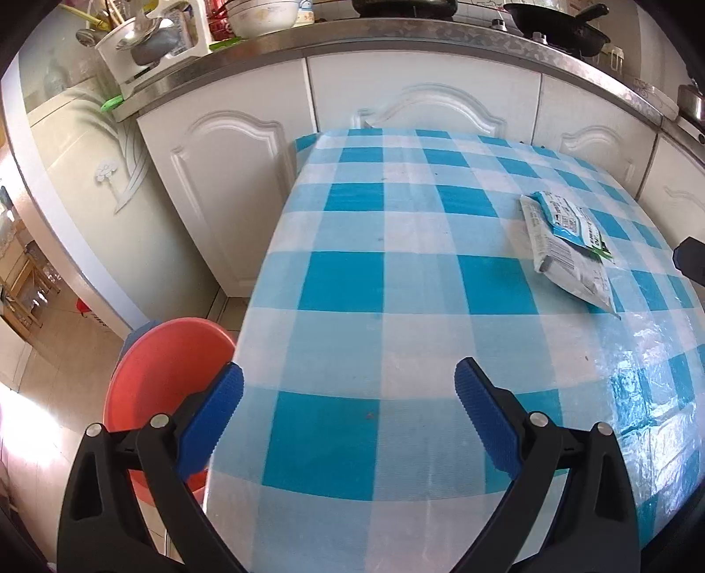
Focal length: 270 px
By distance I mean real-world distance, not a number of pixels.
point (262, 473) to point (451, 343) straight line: 0.130 m
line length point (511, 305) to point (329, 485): 0.159 m
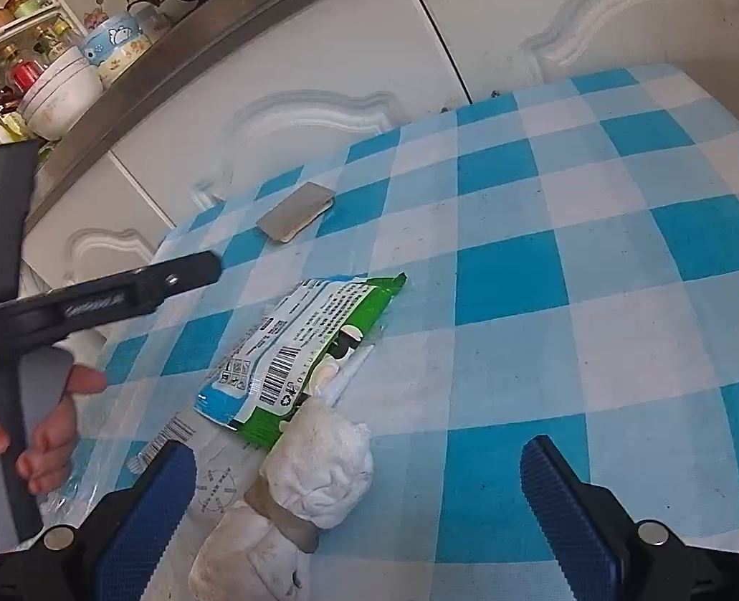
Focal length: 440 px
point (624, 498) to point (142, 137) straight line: 0.557 m
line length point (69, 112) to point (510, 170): 0.561 m
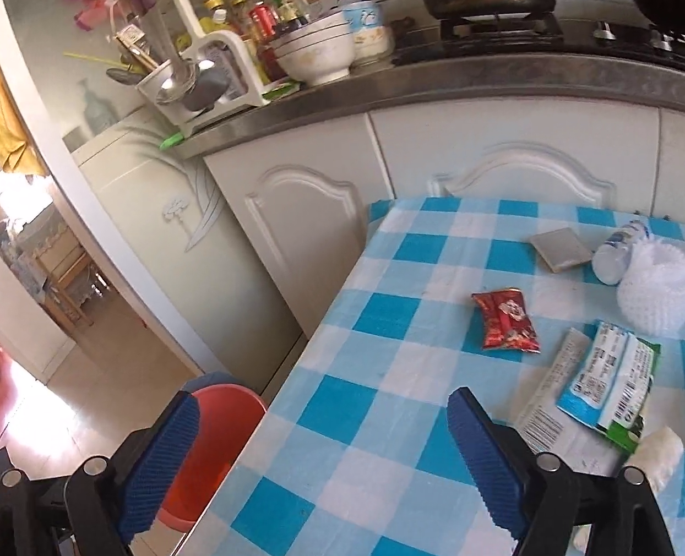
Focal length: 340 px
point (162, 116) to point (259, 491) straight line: 0.762 m
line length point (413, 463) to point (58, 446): 1.960 m
